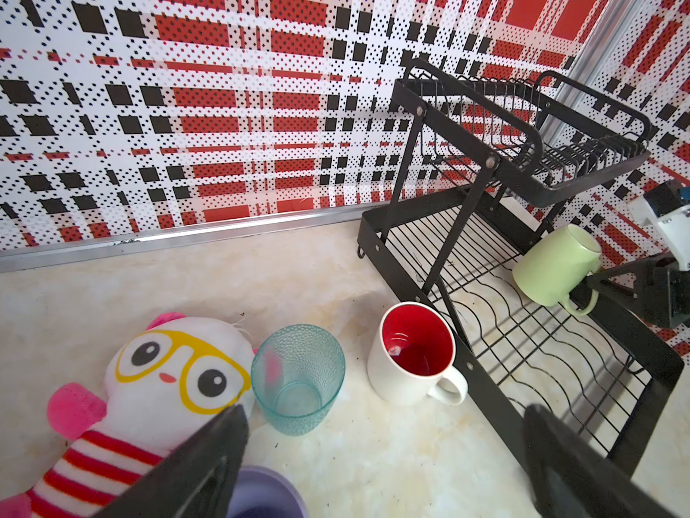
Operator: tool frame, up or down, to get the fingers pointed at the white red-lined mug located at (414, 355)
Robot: down
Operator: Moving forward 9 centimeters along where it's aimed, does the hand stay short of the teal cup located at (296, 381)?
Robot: yes
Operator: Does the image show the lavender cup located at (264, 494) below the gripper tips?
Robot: yes
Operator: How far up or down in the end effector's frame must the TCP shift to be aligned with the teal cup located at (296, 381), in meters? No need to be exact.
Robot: down 0.18 meters
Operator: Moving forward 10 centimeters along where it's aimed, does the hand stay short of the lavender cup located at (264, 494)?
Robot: no
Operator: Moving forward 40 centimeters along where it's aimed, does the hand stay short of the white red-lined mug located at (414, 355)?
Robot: no
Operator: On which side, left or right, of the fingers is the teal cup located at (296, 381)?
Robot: left
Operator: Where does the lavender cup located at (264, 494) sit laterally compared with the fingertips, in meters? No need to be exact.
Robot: left 0.08 meters
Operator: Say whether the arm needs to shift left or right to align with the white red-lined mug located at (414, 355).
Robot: right
